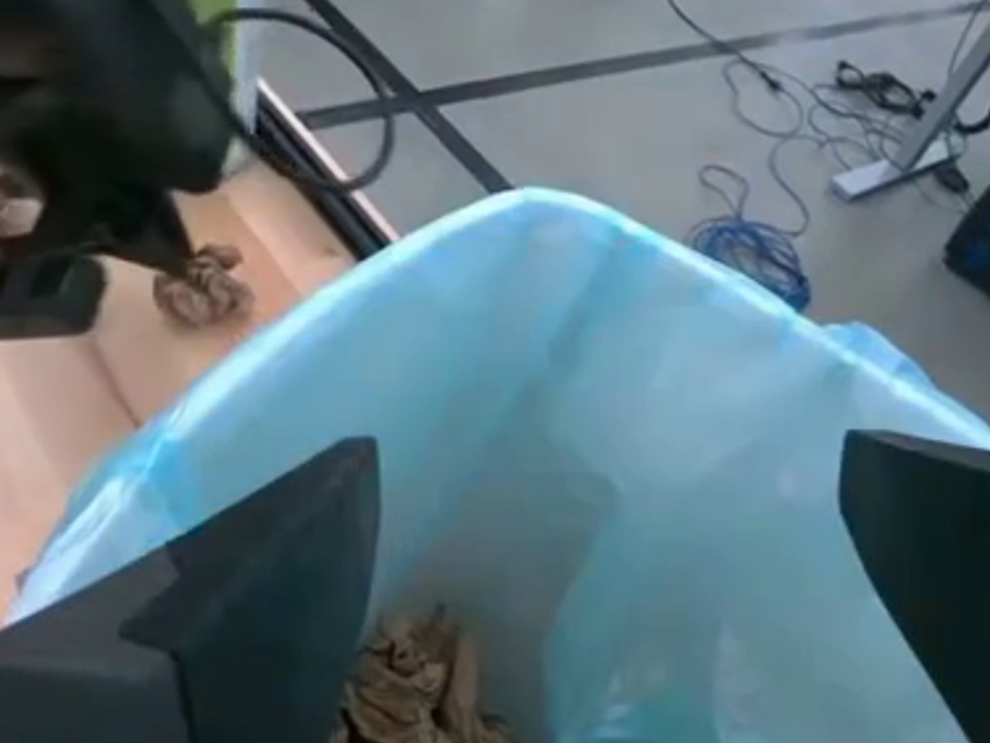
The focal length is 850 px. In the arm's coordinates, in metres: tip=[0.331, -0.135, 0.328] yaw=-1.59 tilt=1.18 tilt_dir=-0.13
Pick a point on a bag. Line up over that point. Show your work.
Bag: at (656, 367)
Where the gripper would land: below the image
Error right in the image ≈ 0.044 m
Error up in the image ≈ 0.095 m
Image right, in the arm's axes = (cos(yaw), sin(yaw)) = (cos(-1.59), sin(-1.59)) = (-0.019, -1.000)
Image up, in the arm's axes = (-sin(yaw), cos(yaw)) = (1.000, -0.019)
Move = error right · image right + error up · image up = 0.044 · (-0.019, -1.000) + 0.095 · (1.000, -0.019) = (0.094, -0.046) m
Target = tip + move = (0.331, -0.135) + (0.094, -0.046) = (0.425, -0.181) m
Distance to move = √(0.094² + (-0.046)²) = 0.105 m
Lined up already (within 0.02 m)? 0.105 ≥ 0.02, so no
